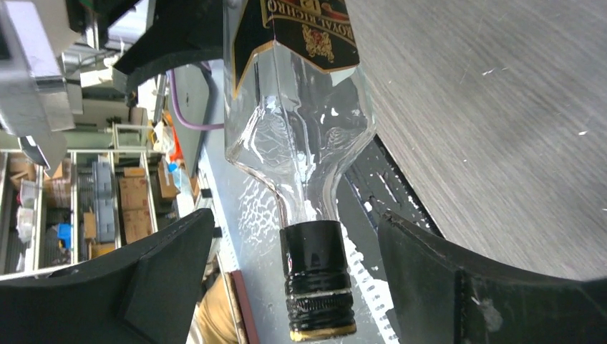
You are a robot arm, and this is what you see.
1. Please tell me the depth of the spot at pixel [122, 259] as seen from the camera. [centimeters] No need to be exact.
8 centimeters
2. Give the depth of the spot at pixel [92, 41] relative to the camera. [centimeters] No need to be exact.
16 centimeters
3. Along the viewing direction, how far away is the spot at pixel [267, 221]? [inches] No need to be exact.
22 inches
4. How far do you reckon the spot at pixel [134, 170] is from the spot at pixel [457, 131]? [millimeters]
4360 millimeters
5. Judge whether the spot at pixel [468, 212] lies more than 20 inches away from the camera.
no
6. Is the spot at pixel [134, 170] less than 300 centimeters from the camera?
no
